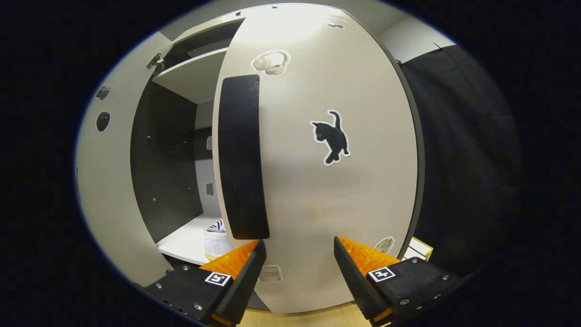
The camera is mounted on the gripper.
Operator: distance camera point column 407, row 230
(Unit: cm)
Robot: About 15.2cm.
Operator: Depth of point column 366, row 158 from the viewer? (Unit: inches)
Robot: About 5.6in.
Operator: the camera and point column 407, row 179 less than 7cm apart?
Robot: No.
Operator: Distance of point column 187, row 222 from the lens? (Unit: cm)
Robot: About 37.5cm.
